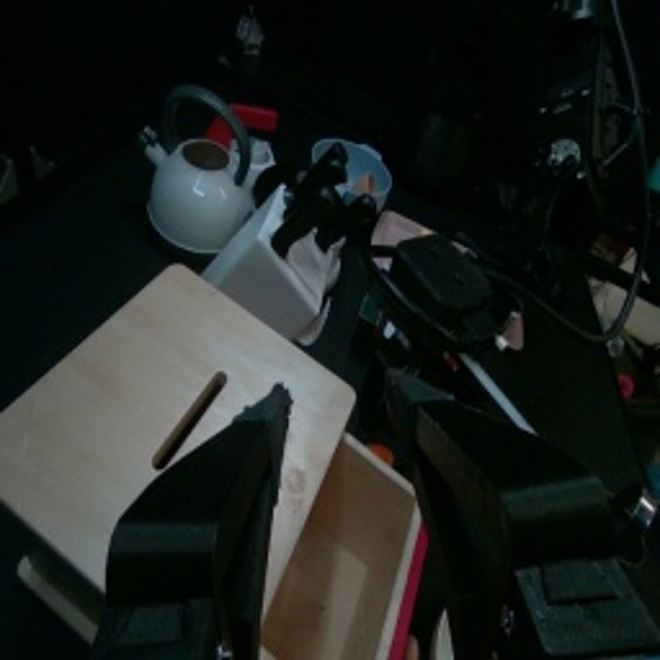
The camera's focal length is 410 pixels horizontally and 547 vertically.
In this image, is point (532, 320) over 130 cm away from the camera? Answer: Nope.
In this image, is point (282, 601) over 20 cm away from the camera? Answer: Yep.
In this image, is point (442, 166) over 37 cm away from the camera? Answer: Yep.
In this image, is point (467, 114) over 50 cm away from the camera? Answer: Yep.
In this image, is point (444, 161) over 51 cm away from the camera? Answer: Yep.
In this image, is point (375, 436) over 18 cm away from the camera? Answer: Yep.
